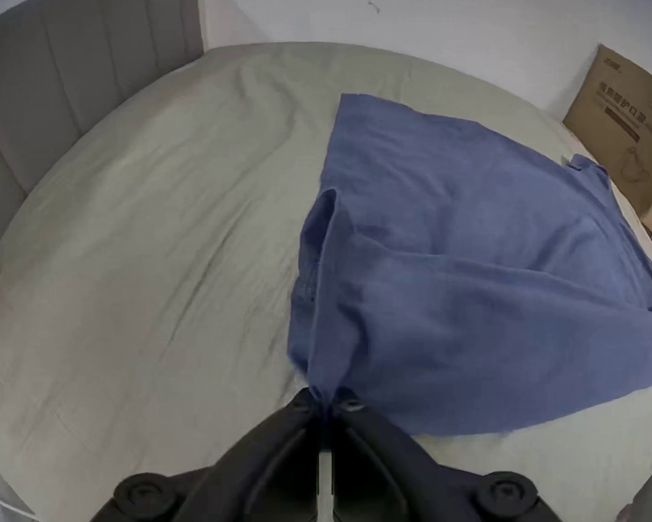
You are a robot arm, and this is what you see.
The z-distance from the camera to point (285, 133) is 10 inches.
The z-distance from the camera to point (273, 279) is 6 inches.
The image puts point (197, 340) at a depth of 5 inches.
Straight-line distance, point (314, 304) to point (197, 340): 3 inches.
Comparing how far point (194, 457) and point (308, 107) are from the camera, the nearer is point (194, 457).
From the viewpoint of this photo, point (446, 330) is 5 inches away.
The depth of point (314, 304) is 6 inches.
